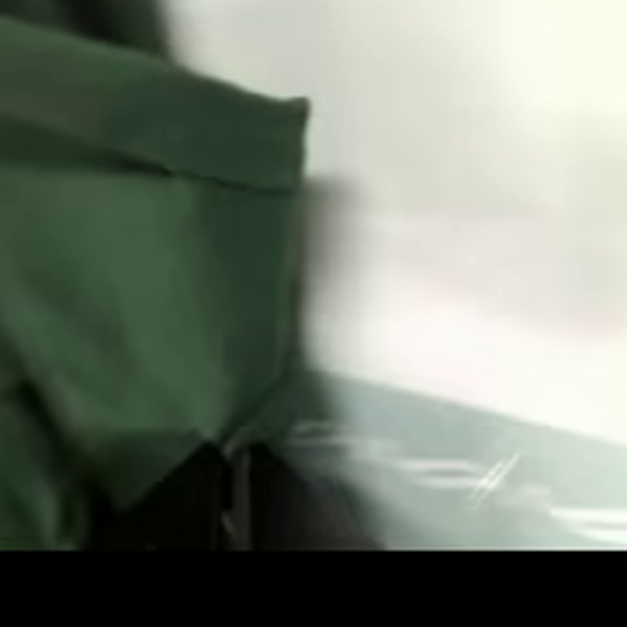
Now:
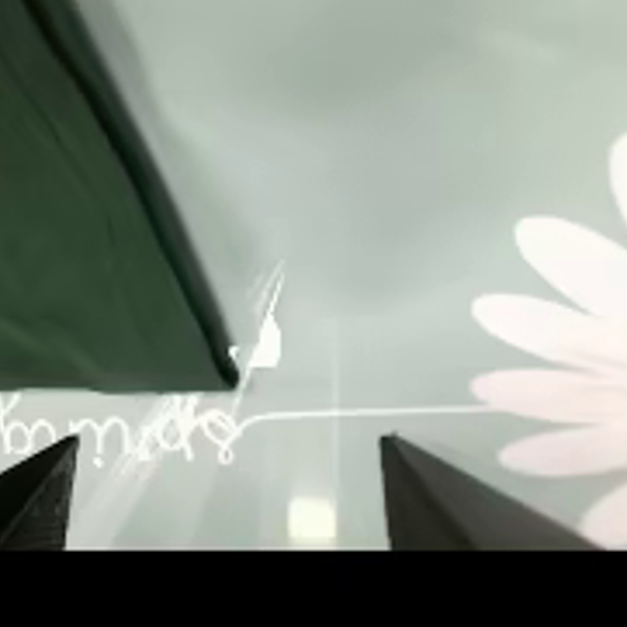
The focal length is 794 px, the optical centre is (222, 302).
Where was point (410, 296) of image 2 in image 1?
out of view
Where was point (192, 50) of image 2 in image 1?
out of view
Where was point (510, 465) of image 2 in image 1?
out of view
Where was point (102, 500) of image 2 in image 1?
out of view
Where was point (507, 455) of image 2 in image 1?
out of view
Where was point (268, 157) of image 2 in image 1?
out of view
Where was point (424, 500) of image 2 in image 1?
on the gripper
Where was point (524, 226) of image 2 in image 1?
out of view
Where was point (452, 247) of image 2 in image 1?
out of view
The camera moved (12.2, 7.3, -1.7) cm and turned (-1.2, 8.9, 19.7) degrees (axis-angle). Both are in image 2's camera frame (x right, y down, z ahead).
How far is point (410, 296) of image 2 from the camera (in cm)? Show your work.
Same point in image 1: out of view, so can't triangulate
Depth ≈ 18.5 cm
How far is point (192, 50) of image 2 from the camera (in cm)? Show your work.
Same point in image 1: out of view, so can't triangulate
Depth ≈ 16.7 cm
